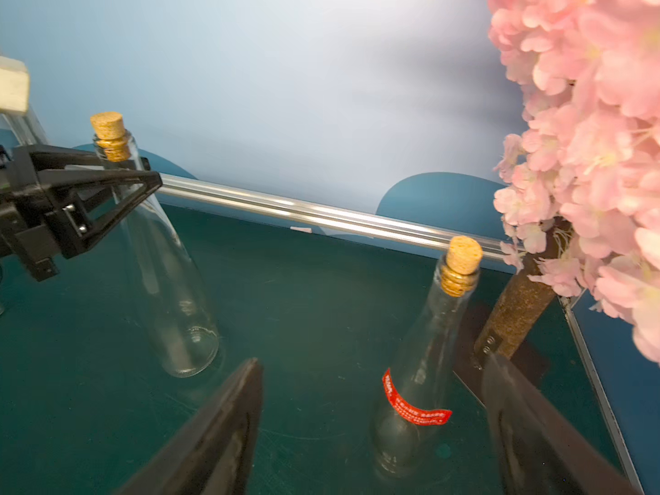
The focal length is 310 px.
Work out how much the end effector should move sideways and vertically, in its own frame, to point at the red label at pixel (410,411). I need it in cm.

In gripper coordinates, pointing the fingers straight at the red label at pixel (410,411) calls for a shift of 3.9 centimeters right and 19.8 centimeters down.

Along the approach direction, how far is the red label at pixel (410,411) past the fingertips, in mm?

In the pointing direction, the distance still to close between the jaws and the red label at pixel (410,411) is 111 millimeters.

